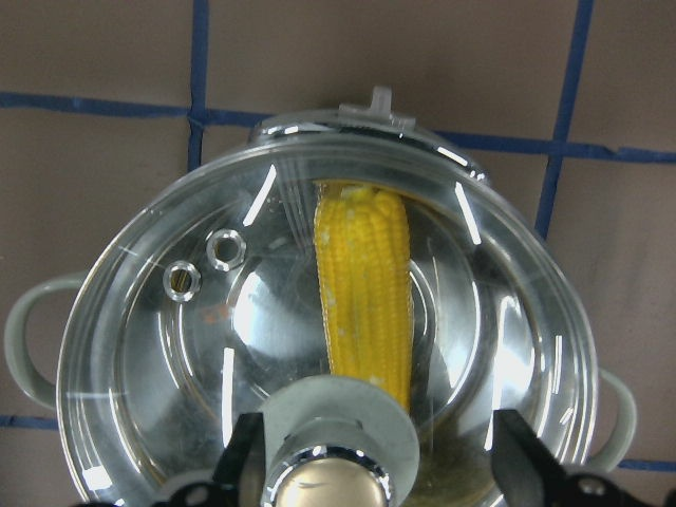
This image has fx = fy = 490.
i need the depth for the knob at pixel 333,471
About 16.5 centimeters from the camera.

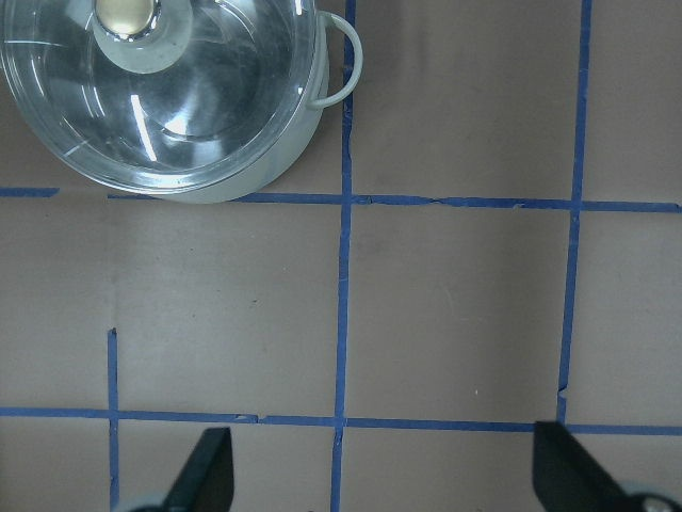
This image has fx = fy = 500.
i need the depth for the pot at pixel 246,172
About 39.6 centimeters from the camera.

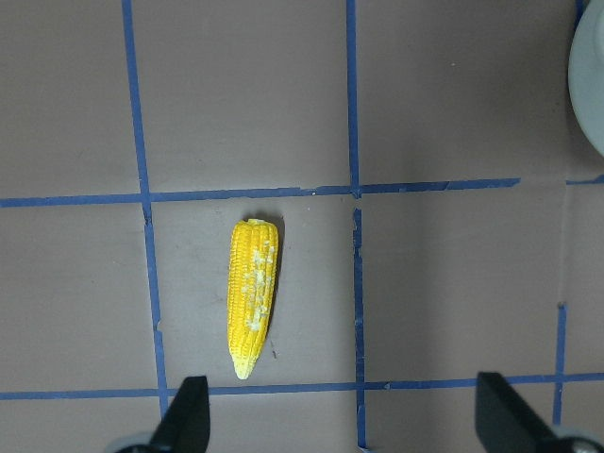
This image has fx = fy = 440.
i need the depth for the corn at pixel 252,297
About 47.3 centimeters from the camera.

